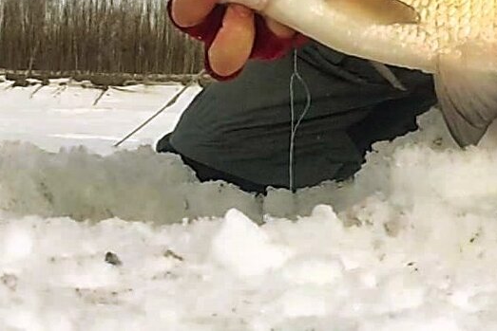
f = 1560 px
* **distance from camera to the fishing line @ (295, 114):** 133.3cm
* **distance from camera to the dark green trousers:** 132.8cm
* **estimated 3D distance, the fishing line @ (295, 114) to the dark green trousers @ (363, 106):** 5.9cm
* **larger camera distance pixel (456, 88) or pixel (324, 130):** pixel (324, 130)
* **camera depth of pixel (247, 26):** 98.6cm
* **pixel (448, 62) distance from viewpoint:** 99.2cm
